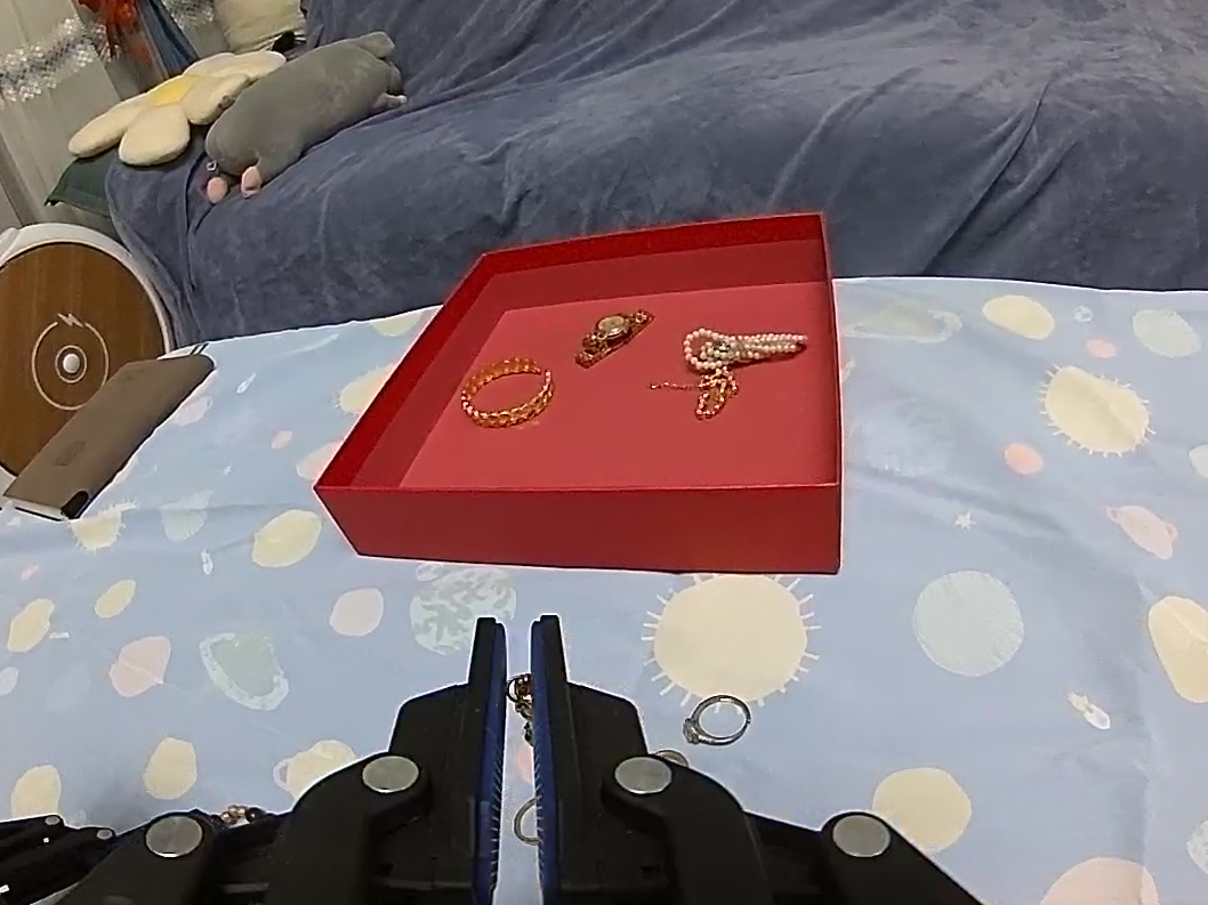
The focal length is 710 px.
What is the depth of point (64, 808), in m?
0.28
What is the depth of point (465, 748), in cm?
8.8
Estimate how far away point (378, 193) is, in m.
1.00
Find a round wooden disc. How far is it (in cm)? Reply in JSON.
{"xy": [62, 313], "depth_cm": 105.1}
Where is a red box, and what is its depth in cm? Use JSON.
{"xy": [538, 503], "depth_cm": 28.5}
